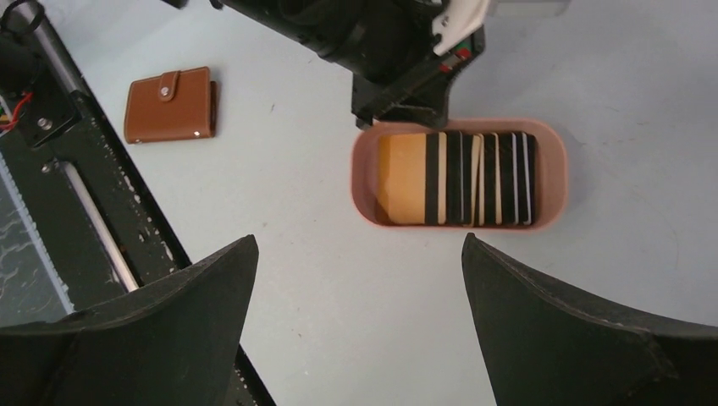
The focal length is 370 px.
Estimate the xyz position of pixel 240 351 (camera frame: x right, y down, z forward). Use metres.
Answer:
(-0.121, 0.148, 0.362)

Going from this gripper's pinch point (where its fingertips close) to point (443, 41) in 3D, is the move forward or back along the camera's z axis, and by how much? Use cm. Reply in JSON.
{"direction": "forward", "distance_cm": 5.6}

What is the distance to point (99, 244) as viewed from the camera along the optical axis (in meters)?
0.40

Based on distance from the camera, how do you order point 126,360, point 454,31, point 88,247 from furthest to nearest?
point 88,247 → point 454,31 → point 126,360

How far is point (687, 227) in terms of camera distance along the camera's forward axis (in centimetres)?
33.4

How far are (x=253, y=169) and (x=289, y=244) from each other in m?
0.09

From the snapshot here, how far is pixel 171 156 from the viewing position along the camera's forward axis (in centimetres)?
41.7

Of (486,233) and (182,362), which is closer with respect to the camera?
(182,362)

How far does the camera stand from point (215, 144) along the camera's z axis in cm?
41.3

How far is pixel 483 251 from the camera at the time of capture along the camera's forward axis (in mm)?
124

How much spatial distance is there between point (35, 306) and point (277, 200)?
0.949 feet

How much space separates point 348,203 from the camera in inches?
14.91

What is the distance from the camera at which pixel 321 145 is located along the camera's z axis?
39.6 cm

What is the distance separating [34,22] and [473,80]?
558 mm

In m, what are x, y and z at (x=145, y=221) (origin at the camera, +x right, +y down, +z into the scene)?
(-0.241, 0.020, 0.403)

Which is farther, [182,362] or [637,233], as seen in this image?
[637,233]

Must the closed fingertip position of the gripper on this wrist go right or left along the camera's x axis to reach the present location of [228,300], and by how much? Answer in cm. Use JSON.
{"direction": "left", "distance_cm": 4.0}

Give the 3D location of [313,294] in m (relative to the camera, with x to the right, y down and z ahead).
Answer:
(-0.048, 0.092, 0.364)

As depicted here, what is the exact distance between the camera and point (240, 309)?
0.417 feet

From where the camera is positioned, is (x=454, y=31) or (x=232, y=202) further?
(x=232, y=202)

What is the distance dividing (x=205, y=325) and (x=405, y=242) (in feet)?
0.91

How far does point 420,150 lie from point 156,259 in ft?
0.99

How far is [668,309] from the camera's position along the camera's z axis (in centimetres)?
32.3

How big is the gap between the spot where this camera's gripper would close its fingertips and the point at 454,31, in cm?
13.4

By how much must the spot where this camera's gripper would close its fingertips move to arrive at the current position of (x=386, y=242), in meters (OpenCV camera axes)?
(0.026, 0.022, 0.216)

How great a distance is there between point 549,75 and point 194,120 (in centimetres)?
38.6

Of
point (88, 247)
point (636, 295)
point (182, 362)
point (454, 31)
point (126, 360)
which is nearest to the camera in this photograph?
point (126, 360)
